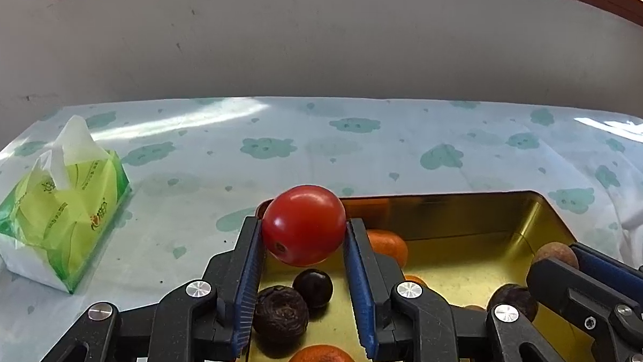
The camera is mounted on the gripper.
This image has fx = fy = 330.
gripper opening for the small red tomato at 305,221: 3.0 centimeters
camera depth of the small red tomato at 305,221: 10.6 centimeters
